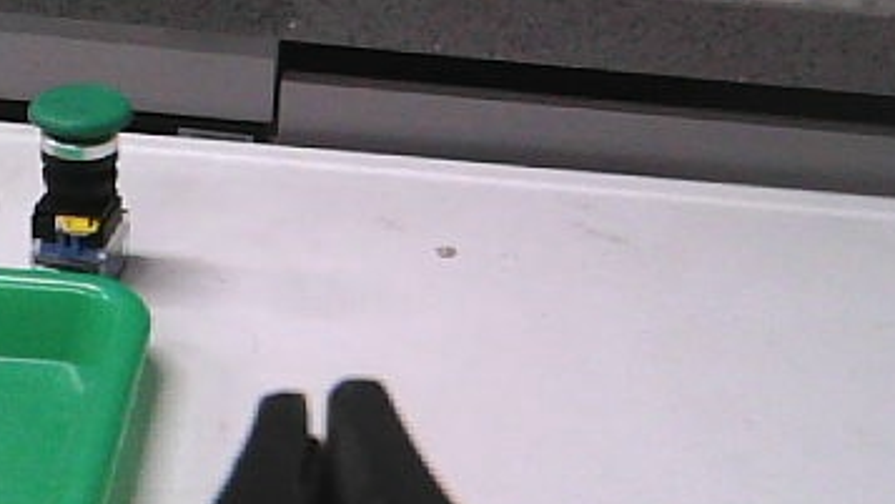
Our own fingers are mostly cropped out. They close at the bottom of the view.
Compared with the fingertips, the green button at pixel [73, 111] sits off to the side by 9 centimeters left.
Counting only the direction the gripper points, the green button at pixel [73, 111] is ahead of the jaw tips by 34 centimeters.
